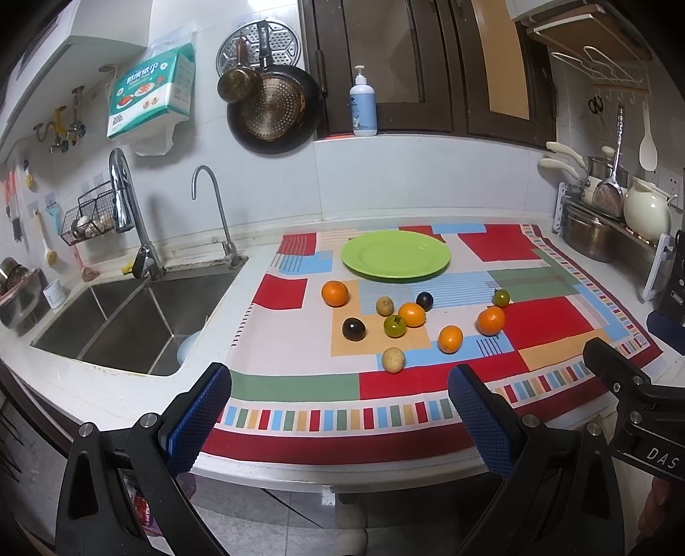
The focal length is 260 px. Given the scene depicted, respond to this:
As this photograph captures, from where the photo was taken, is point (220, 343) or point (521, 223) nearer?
point (220, 343)

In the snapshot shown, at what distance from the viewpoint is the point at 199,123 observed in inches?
19.42

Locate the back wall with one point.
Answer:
(275,181)

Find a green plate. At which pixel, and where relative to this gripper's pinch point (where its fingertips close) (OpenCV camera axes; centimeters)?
(396, 255), offset (11.6, -10.6, 39.3)

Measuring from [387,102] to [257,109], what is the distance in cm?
33.1

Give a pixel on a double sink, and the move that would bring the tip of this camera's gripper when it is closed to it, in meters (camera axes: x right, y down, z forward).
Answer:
(124, 317), offset (-0.554, 0.034, 0.378)

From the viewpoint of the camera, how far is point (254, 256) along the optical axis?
606mm

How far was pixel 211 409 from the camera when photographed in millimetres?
85

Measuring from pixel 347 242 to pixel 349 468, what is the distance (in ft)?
1.48

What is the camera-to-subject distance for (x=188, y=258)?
66.3cm

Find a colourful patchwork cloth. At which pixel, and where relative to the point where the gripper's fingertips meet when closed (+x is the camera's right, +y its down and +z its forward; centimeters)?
[544, 319], offset (31.6, 1.0, 18.4)

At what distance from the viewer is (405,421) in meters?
0.23

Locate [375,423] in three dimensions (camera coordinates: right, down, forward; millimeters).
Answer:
(34, 129, 230)

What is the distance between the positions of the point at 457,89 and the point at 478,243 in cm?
42.6

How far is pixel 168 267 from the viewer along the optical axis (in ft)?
2.11

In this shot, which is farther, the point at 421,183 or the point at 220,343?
the point at 421,183

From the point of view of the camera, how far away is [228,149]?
1.768 feet

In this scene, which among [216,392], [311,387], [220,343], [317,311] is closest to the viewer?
[216,392]

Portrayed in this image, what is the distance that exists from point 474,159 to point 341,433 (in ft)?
2.17

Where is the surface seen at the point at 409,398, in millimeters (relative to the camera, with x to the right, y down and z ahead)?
(73, 112, 249)

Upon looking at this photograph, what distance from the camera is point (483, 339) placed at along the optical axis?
304mm
